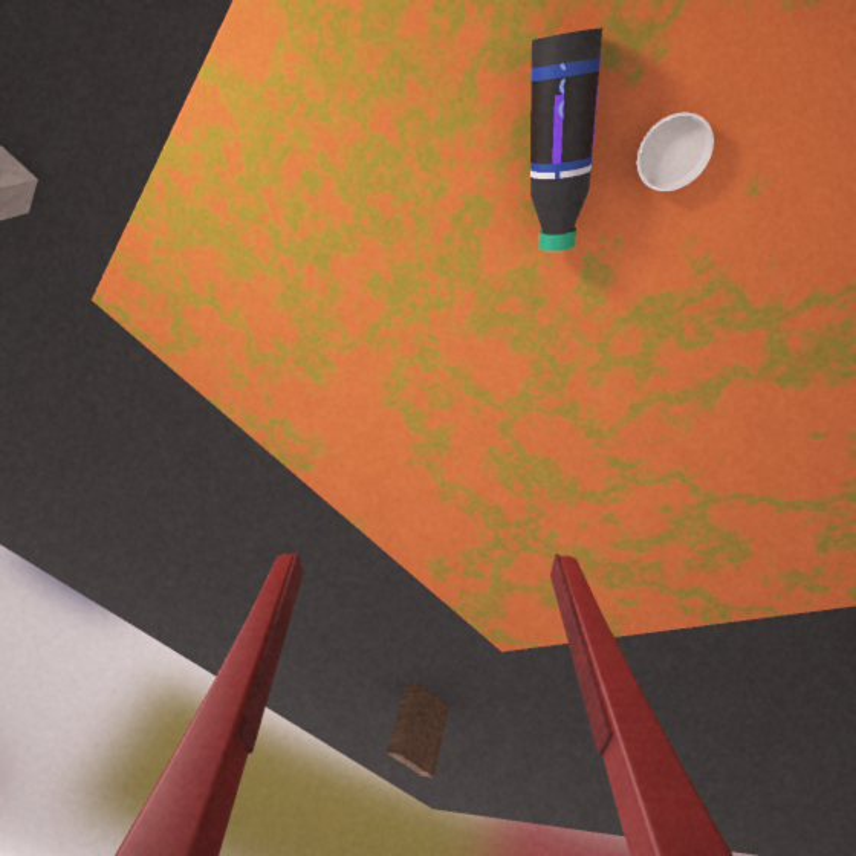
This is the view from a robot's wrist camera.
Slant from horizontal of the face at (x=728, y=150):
0 degrees
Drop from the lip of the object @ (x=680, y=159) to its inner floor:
1.0 cm
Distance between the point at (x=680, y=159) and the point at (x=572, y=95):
10.4 cm
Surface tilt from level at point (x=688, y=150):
0 degrees
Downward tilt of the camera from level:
48 degrees
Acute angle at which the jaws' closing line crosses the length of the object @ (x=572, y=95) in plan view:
82 degrees
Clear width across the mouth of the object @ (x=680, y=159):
4.6 cm
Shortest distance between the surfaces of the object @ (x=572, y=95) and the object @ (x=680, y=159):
3.3 cm
